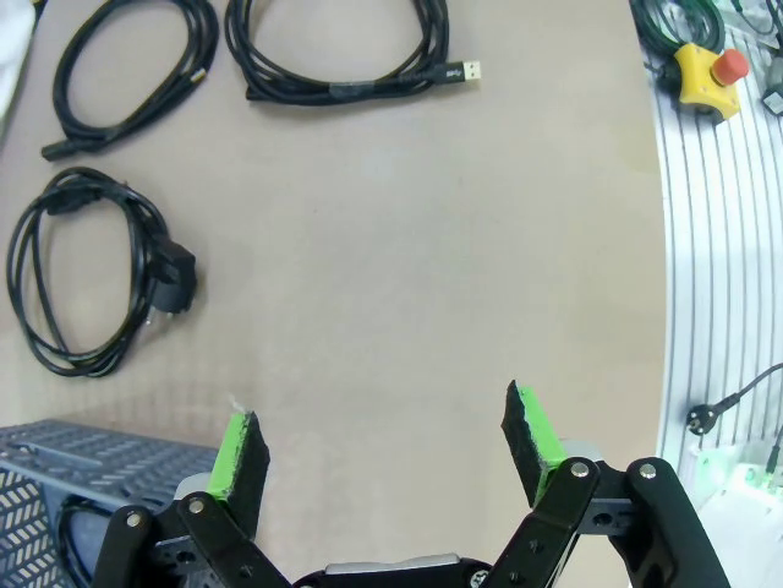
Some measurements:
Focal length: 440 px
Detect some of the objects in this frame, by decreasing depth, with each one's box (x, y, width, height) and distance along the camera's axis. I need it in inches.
green cable: [630, 0, 95, 58]; 16.4 in
black power plug: [688, 393, 53, 43]; 15.4 in
black power cable: [42, 0, 177, 162]; 11.2 in
black power cable: [224, 0, 257, 105]; 11.0 in
black power cable: [54, 495, 57, 93]; 10.9 in
black power cable: [6, 168, 190, 209]; 10.1 in
black power plug: [150, 235, 47, 80]; 10.1 in
gray plastic basket: [0, 420, 217, 168]; 7.6 in

